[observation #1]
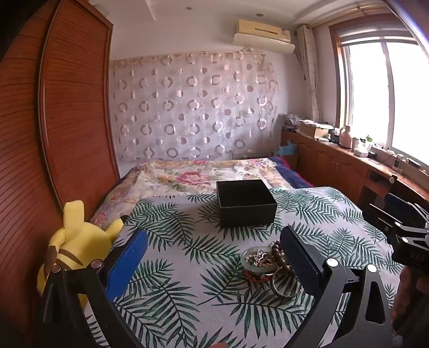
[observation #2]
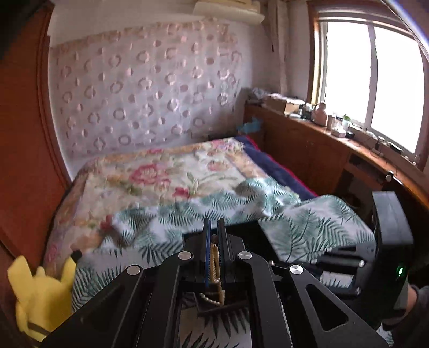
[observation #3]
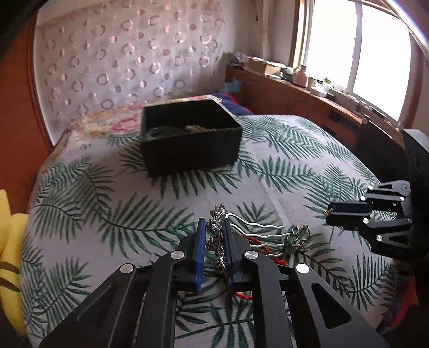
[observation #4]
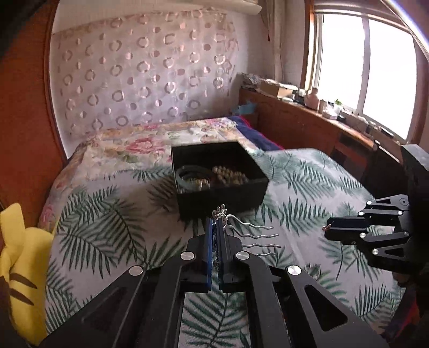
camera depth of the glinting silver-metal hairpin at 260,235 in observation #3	0.16 m
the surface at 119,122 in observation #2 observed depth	1.57 m
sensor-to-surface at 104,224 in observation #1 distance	0.66 m
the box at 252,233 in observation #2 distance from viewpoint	0.27 m
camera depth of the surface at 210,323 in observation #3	0.10 m
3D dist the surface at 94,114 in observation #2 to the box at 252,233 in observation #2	1.99 m
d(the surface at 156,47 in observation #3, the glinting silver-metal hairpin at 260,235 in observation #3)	2.09 m
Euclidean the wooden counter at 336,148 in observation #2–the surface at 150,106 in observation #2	1.90 m
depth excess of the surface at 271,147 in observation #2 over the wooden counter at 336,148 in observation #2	0.76 m
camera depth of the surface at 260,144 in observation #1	2.28 m
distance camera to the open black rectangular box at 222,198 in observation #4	0.21 m
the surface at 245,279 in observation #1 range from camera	0.24 m
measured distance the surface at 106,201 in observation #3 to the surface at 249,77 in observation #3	1.96 m
